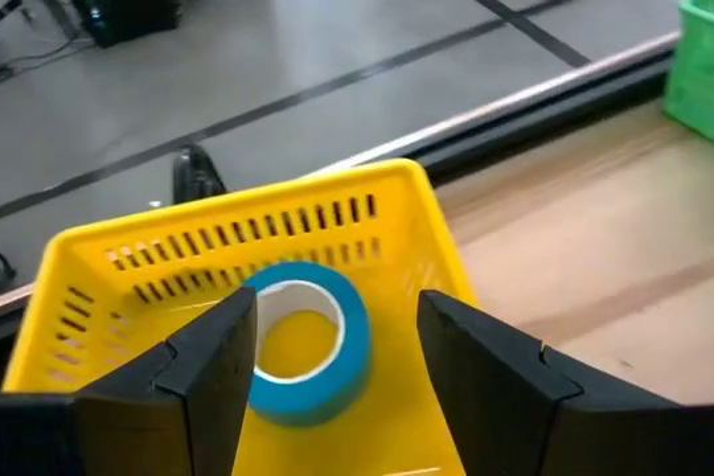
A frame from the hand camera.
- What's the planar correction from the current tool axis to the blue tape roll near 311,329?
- 0.6 cm to the left / 4.7 cm down
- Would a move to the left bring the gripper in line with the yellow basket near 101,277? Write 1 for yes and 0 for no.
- 1
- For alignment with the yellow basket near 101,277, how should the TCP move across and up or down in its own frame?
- 10.3 cm to the left / 2.7 cm down
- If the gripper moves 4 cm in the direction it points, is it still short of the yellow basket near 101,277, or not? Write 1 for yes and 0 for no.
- 1
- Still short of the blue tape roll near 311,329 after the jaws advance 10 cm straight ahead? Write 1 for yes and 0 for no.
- 0
